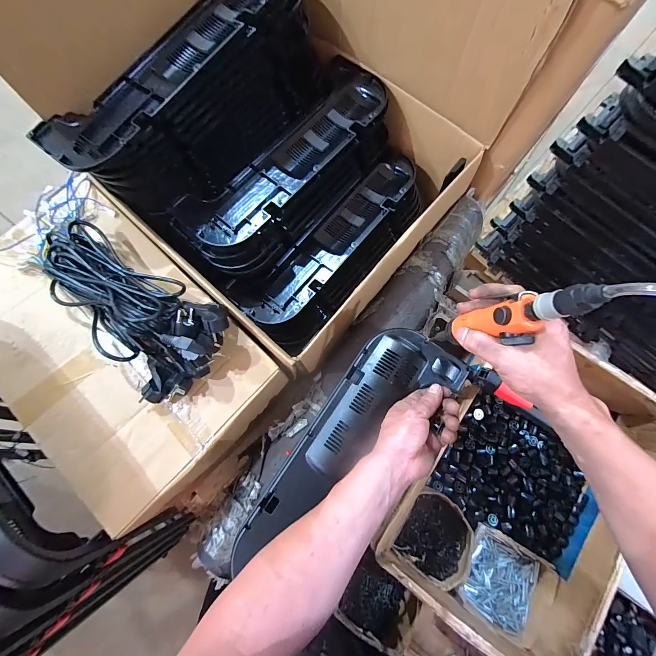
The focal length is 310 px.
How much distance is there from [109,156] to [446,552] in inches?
35.04

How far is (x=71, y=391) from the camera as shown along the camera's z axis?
0.506 m

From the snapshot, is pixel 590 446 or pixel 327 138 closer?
pixel 590 446

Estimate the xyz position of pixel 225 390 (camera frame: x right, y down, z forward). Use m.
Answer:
(-0.165, 0.101, 0.505)

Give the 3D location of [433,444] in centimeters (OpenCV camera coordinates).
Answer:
(14.9, 16.4, 44.1)

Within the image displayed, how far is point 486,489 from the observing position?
2.169 feet

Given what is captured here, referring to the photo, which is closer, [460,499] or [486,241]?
[460,499]

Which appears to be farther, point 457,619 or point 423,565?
point 423,565

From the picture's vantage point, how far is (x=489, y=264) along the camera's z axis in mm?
1396

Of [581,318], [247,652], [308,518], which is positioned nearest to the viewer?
[247,652]

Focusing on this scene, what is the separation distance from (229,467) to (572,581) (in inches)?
26.95

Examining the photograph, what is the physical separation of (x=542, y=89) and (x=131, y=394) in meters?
0.797

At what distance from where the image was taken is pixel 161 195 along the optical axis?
1.810ft

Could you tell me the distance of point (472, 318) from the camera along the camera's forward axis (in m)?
0.380

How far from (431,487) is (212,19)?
0.936 m

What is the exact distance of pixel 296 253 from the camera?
0.646m

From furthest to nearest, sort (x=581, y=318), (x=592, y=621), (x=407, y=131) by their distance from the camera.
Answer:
(x=581, y=318) → (x=407, y=131) → (x=592, y=621)

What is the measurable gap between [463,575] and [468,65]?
885 millimetres

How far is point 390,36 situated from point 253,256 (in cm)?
45.9

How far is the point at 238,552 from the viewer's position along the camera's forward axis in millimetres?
457

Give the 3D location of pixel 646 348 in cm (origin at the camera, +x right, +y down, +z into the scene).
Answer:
(130.3, 8.3, 128.2)

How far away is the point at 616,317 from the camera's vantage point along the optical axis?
118.2 centimetres

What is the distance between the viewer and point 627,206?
94.9 centimetres
